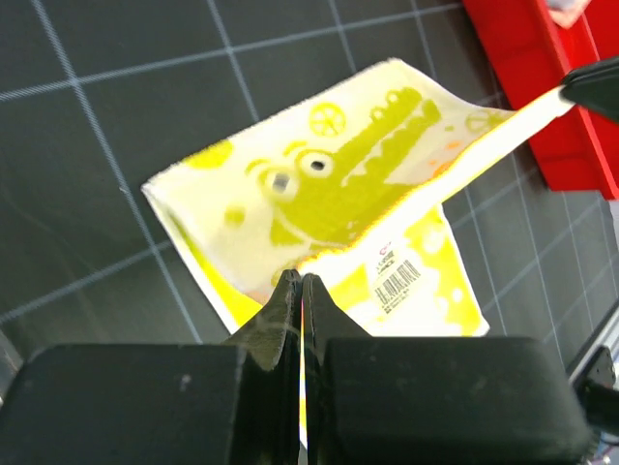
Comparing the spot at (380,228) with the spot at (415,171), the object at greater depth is the spot at (415,171).
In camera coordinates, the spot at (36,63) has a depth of 21.1 cm.
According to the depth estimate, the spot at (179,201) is 24.3 cm from the camera.
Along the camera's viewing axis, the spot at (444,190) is 19.3 cm out.
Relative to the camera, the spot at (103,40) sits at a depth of 22.9 cm.
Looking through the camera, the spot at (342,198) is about 26.0 cm away.
